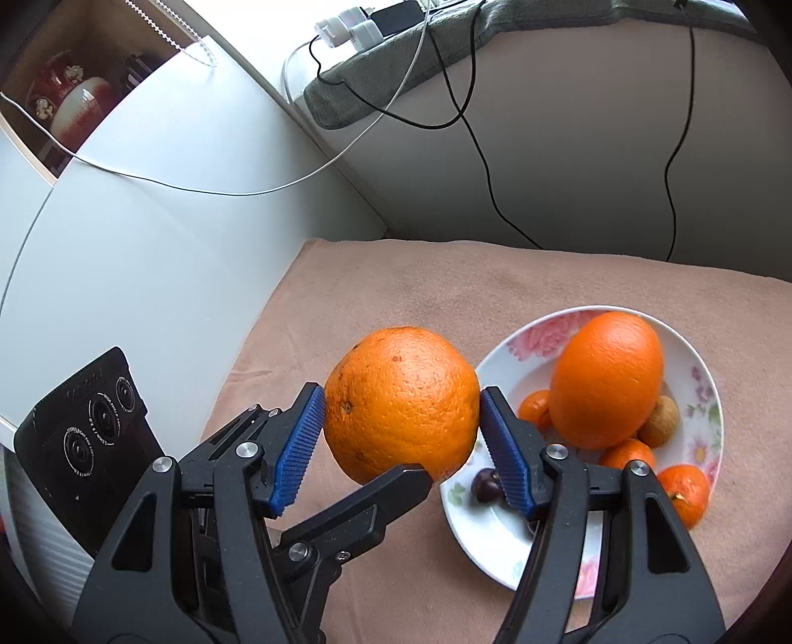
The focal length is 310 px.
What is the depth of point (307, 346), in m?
0.346
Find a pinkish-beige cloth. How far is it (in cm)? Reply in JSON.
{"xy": [452, 278], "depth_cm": 27.8}
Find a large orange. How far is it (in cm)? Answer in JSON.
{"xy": [402, 394], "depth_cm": 9.9}
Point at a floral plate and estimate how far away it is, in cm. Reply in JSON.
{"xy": [493, 535], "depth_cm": 13.8}
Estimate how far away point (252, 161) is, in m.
0.371
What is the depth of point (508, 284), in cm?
24.3
